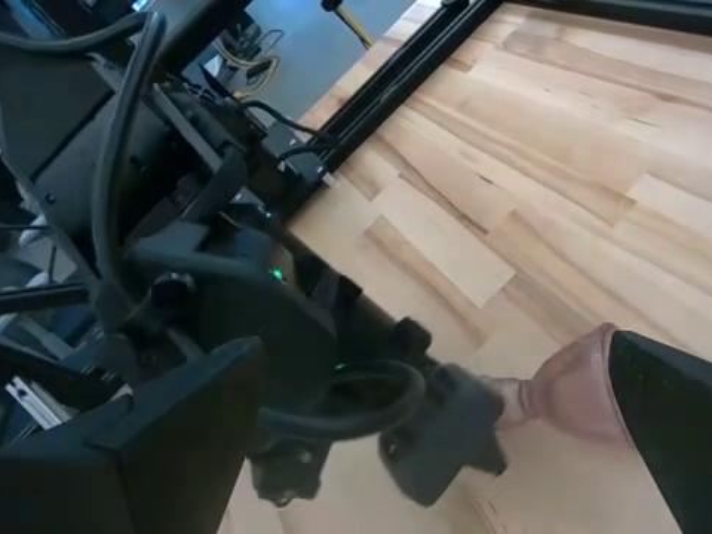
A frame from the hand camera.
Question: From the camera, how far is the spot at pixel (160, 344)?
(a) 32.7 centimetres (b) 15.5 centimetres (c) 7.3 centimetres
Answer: (b)

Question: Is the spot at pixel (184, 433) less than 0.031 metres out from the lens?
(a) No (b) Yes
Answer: (a)

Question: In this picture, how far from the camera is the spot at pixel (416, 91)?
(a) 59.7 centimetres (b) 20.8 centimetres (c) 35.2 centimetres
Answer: (a)

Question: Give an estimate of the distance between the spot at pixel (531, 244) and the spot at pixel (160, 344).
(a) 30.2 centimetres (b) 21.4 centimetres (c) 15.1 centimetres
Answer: (a)

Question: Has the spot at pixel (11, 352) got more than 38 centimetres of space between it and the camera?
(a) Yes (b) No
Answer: (a)

